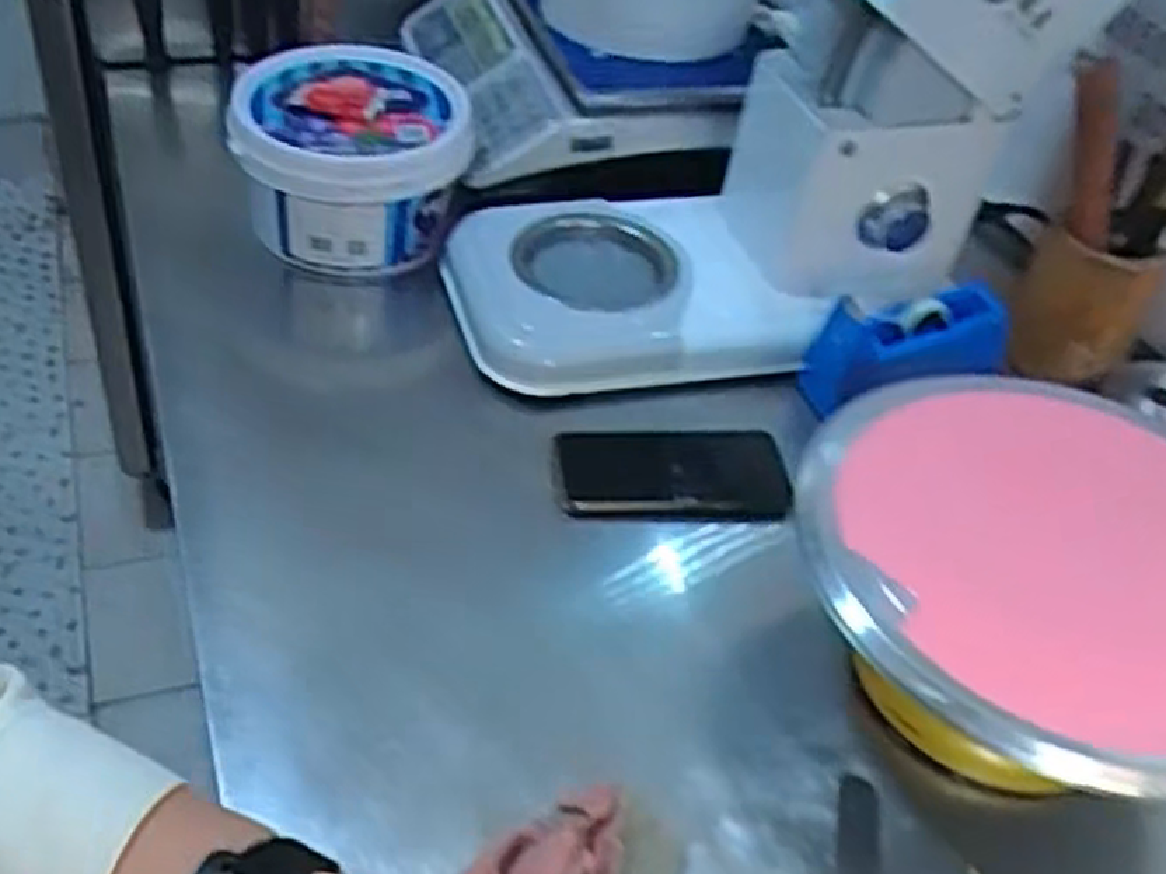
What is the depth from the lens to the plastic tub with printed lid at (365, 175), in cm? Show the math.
Edge pixels: (226, 144), (476, 144)
Real span across the view ≈ 22.4 cm
Apparent span = 476 − 226 = 250 px
Focal length ≈ 1120 px
Depth = focal length × real span ÷ apparent span = 1120 × 22.4 ÷ 250 = 100.4 cm
